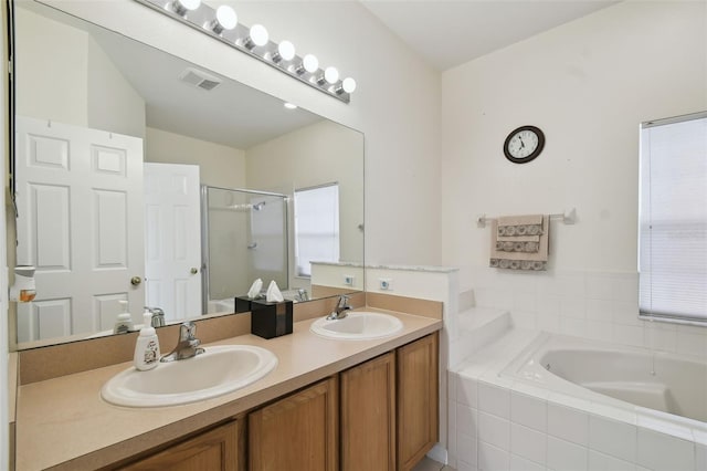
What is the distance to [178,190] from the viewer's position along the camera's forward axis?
53.4 inches

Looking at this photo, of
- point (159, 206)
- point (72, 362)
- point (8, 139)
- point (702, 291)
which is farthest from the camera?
point (702, 291)

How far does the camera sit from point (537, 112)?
2584 mm

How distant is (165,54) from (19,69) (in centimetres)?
48

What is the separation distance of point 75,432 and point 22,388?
0.40 metres

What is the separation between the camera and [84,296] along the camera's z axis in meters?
1.10

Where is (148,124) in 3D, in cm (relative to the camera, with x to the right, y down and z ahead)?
(-83, -45, 129)

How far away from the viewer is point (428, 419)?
1718 millimetres

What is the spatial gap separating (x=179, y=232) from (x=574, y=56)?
2957 mm

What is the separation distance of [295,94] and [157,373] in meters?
1.50

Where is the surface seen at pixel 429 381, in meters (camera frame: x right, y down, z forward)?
(0.41, 0.79, 1.71)

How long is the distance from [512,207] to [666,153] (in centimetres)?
98

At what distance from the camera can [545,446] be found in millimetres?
1472

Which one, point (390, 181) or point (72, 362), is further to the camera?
point (390, 181)

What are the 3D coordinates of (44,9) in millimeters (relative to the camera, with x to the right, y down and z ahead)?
(-1024, -749, 1059)

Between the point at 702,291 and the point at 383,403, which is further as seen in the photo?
the point at 702,291

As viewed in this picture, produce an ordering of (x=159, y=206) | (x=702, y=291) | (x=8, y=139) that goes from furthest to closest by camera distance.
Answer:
(x=702, y=291) → (x=159, y=206) → (x=8, y=139)

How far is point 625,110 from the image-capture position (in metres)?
2.22

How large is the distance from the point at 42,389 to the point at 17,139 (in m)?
0.76

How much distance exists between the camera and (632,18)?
2197 millimetres

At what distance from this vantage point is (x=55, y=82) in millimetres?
1046

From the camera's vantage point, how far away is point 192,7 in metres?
1.34
